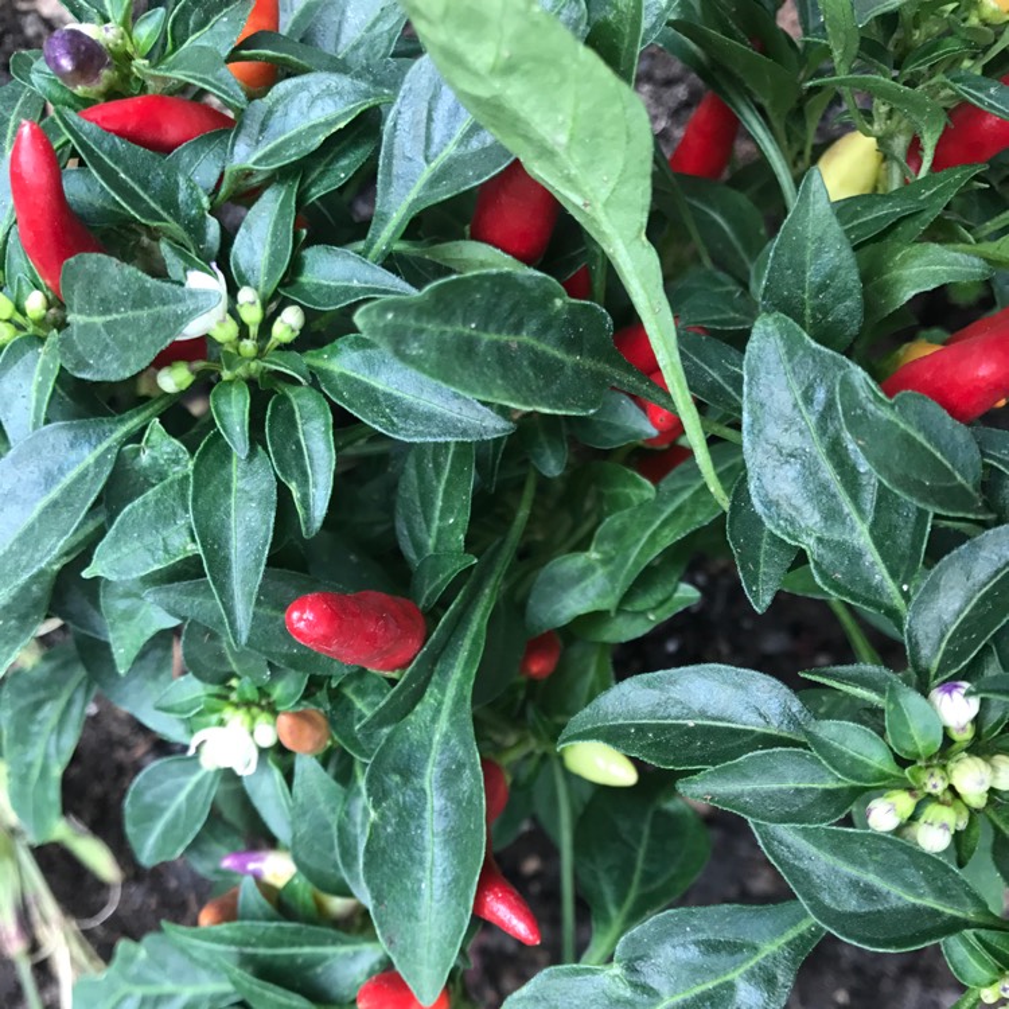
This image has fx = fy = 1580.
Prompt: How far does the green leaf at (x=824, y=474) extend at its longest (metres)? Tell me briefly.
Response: Roughly 0.052 m.

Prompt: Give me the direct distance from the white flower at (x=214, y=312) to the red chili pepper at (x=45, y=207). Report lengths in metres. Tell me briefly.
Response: Close to 0.031 m.

